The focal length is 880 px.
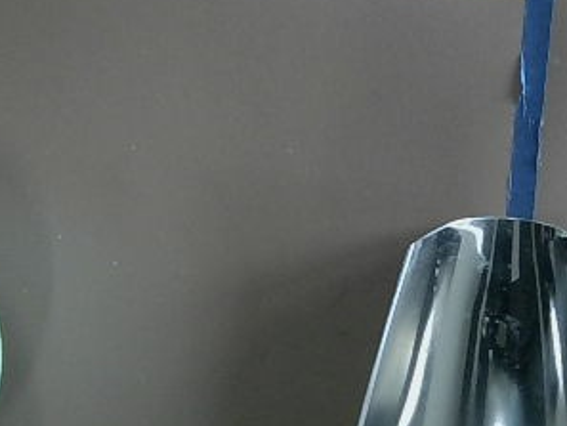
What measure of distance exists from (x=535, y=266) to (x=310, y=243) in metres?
0.086

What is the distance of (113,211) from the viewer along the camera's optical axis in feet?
1.183

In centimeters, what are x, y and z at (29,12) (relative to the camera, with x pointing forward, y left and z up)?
(37.1, 10.1, 8.1)

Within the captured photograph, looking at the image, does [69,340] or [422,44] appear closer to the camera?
[422,44]

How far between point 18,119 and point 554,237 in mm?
218

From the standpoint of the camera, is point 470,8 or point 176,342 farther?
point 176,342

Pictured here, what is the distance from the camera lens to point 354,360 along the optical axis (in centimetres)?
33.3

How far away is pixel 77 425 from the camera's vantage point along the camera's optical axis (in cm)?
36.4

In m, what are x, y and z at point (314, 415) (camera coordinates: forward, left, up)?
(0.337, -0.012, -0.077)

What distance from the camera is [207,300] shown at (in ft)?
1.146

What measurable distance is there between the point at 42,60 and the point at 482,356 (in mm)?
210

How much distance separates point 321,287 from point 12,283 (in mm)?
128

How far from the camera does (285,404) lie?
340mm

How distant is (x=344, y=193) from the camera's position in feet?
1.097

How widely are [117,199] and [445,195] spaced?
0.427 feet

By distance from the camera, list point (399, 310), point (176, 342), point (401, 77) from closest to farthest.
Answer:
1. point (399, 310)
2. point (401, 77)
3. point (176, 342)

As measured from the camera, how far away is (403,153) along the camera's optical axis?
0.328m

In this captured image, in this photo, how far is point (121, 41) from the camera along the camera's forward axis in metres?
0.360

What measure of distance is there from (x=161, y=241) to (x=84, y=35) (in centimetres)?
8.8

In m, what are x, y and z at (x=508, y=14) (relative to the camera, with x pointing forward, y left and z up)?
(0.317, -0.083, 0.073)

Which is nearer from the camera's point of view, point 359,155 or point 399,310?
point 399,310

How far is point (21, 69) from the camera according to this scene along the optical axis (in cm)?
37.1

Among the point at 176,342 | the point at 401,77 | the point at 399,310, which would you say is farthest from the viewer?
the point at 176,342
